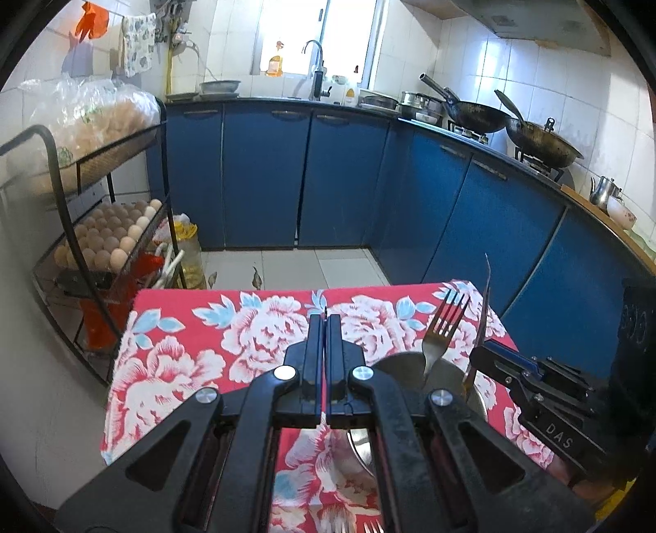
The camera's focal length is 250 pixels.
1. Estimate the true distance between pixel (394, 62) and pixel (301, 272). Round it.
approximately 60 inches
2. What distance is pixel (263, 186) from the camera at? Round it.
approximately 44 inches
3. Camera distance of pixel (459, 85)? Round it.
approximately 45 inches
